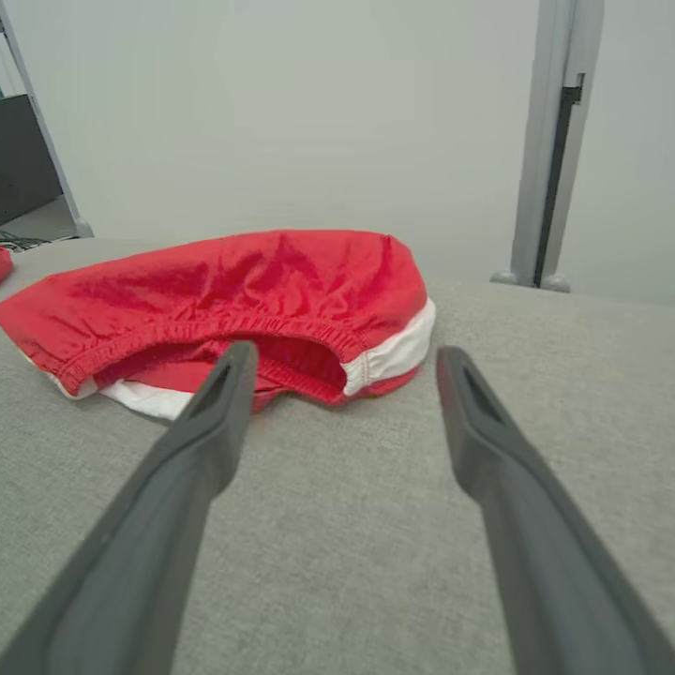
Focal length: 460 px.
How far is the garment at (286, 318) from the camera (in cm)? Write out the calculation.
True size ≈ 25.7 cm
Edges: (15, 342), (434, 306)
Size in pixels = √((434 - 15)² + (342 - 306)²) = 421 px
Distance = focal length · true size / size in pixels = 460 · 25.7 / 421 = 28.1 cm
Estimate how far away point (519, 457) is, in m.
0.077
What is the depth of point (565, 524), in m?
0.067
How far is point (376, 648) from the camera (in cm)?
16.1
